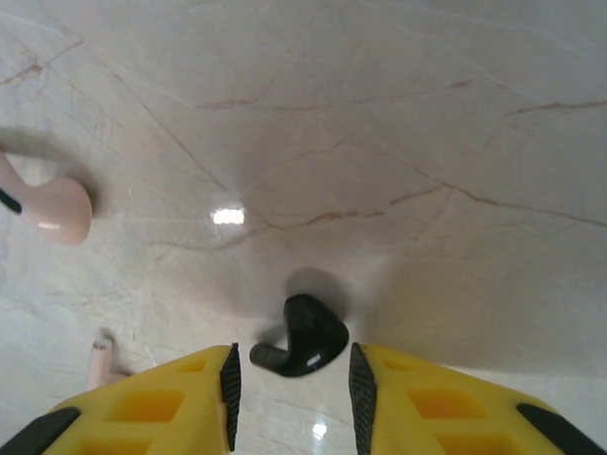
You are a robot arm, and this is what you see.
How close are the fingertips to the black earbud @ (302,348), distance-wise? About 0.005 metres
